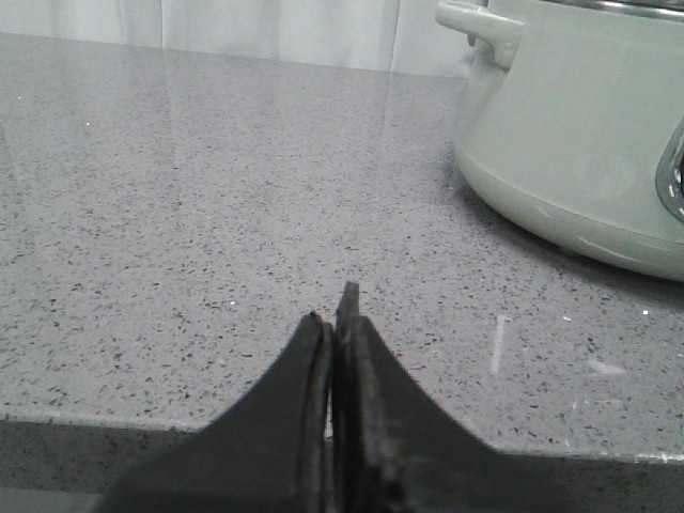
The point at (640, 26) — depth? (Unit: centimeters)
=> Looks like 23.4 cm.
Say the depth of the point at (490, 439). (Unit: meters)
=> Roughly 0.186 m.
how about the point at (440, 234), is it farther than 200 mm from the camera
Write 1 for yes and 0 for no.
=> 1
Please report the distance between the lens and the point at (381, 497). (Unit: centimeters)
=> Approximately 6.1 cm.
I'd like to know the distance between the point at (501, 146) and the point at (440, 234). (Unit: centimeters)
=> About 6.2 cm, straight-line.
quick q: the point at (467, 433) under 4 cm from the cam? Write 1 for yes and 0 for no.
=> 0
